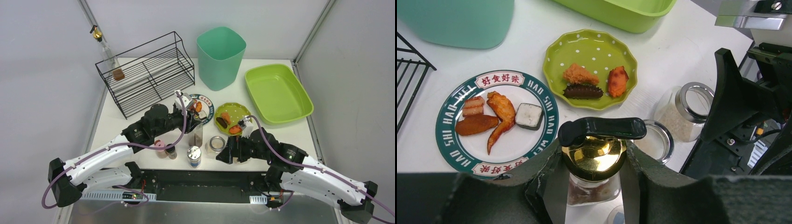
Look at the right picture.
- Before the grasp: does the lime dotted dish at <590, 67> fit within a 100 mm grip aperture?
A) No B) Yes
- A) No
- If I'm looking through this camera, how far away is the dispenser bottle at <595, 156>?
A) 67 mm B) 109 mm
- B) 109 mm
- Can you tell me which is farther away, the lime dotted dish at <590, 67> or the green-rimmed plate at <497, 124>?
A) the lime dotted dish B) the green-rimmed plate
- A) the lime dotted dish
